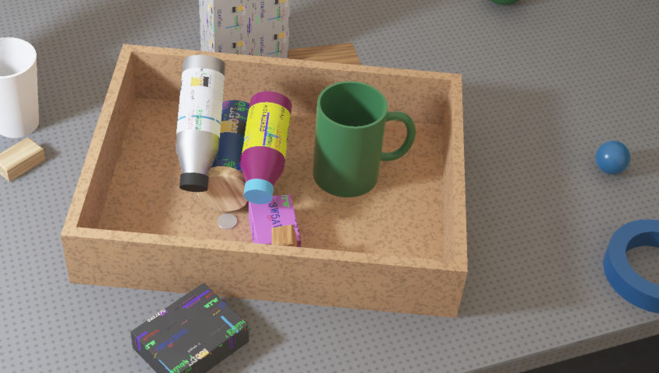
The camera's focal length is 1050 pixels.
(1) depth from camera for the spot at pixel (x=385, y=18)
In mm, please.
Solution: ~1419 mm
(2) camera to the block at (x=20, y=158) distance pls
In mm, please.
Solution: ~1168 mm
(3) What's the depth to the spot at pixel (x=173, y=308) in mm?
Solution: ~1027 mm
